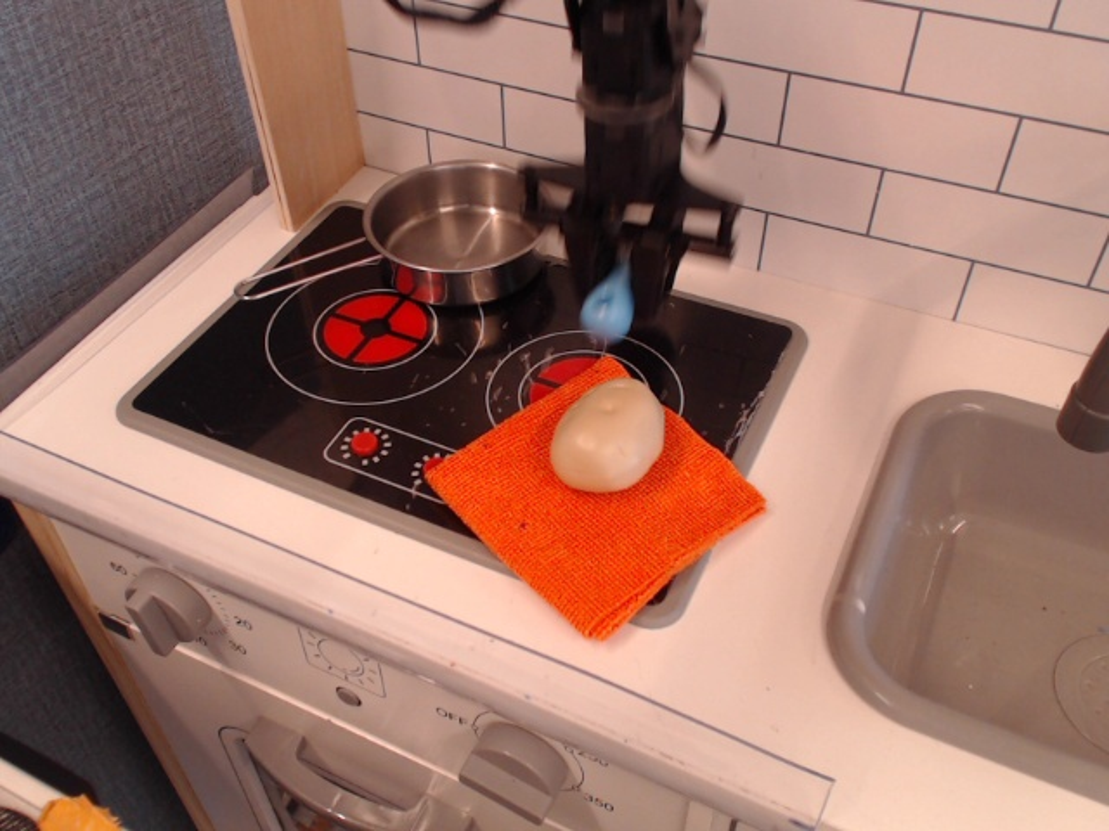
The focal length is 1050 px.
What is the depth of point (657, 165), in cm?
44.9
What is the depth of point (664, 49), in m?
0.411
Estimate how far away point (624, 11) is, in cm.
40.2
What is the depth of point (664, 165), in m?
0.459
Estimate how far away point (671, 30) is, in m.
0.396
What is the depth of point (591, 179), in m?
0.453
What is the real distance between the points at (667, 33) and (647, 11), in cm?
1.3
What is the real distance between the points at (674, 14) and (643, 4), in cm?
1.8
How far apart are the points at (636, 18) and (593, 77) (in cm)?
3.0
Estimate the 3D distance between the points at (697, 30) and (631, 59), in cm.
3.8
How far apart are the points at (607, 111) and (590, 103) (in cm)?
1.0
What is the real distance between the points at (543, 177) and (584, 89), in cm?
5.2
